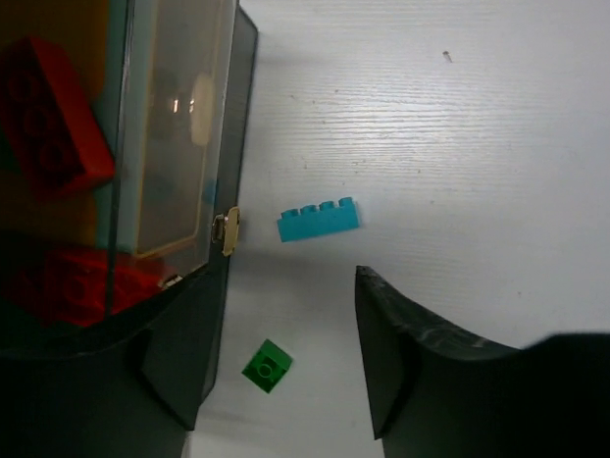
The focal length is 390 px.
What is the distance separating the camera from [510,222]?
1.016 feet

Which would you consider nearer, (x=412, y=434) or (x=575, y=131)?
(x=412, y=434)

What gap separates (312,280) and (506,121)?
204 millimetres

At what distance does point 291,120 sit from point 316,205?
76 millimetres

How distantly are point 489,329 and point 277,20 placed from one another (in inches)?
12.36

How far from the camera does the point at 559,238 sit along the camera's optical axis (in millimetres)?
305

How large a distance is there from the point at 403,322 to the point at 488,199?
0.258 metres

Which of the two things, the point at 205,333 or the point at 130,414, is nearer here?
the point at 130,414

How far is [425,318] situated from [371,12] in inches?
11.36

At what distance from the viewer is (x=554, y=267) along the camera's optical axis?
309 mm

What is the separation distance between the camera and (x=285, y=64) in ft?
1.055

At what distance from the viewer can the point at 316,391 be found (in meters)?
0.361

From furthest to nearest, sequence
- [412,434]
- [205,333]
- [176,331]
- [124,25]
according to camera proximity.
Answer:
[124,25], [205,333], [176,331], [412,434]

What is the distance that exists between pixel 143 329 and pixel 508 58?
12.66 inches

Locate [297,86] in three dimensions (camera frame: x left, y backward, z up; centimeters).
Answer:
(0.6, -32.3, 11.9)

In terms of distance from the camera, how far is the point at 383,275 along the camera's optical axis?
33.4 centimetres

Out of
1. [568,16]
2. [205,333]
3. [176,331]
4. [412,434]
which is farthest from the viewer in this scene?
[568,16]

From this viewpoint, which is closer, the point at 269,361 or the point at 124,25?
the point at 124,25

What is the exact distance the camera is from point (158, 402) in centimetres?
8.7

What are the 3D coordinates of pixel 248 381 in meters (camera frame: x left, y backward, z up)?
(0.055, -0.372, -0.149)

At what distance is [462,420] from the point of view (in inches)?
2.26

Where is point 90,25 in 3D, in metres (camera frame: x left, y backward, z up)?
(0.099, -0.175, 0.094)

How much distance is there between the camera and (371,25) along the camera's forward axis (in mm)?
306
